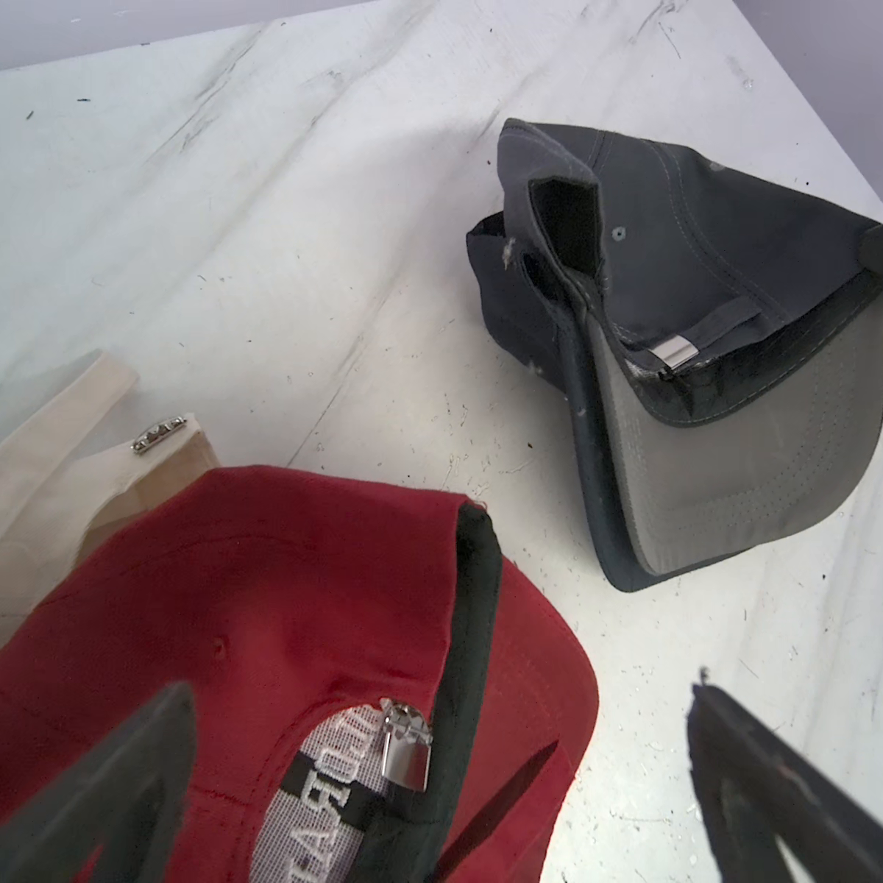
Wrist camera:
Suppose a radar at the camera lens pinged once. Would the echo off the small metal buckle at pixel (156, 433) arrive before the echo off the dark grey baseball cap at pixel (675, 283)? Yes.
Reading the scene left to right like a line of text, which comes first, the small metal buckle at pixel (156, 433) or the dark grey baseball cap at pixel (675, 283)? The small metal buckle.
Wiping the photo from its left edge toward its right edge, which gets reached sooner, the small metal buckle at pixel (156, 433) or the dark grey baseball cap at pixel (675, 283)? The small metal buckle.
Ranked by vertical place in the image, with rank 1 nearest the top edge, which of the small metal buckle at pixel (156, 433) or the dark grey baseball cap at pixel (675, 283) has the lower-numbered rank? The dark grey baseball cap.
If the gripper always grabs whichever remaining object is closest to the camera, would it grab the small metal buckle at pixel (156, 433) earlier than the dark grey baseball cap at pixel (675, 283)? Yes.
